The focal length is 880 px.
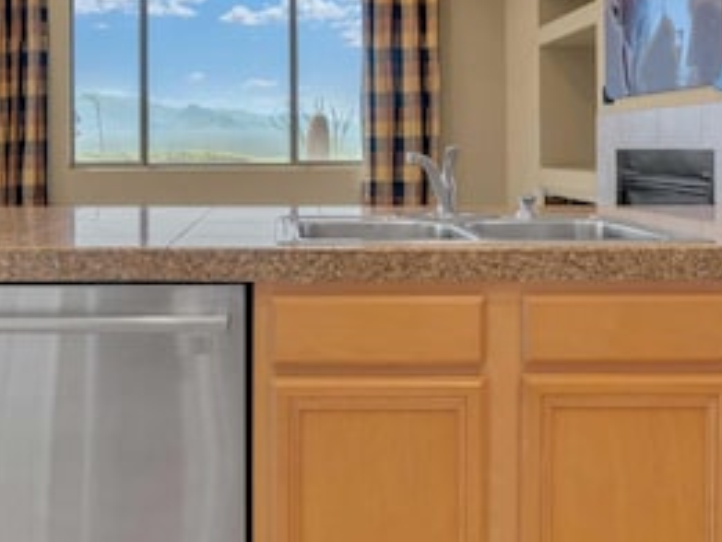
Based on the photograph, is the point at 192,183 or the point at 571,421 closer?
the point at 571,421

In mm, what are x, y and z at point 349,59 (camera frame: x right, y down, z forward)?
(-92, -1615, 6512)

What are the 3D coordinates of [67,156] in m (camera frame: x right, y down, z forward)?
(-2.21, -0.87, 6.38)

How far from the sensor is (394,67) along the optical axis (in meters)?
6.36

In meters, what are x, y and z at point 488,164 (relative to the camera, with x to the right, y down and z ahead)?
(0.95, -0.82, 6.65)

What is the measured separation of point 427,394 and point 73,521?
2.17ft

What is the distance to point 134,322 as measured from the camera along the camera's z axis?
151 centimetres

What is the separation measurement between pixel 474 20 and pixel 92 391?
5.49 meters

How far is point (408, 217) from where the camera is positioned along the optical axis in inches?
90.1

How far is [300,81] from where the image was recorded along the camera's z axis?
6.50 meters

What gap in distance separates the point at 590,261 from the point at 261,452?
2.16 feet

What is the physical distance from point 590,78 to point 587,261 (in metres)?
4.57

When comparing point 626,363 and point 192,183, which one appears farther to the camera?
point 192,183

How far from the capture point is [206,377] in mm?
1548

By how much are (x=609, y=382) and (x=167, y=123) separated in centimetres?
541

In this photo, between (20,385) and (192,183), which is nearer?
(20,385)

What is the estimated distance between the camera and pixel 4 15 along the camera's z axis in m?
6.10

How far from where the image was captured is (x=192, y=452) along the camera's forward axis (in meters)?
1.57

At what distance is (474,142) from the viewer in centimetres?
661

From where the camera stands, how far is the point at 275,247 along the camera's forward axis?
1517mm

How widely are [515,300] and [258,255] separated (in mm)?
453
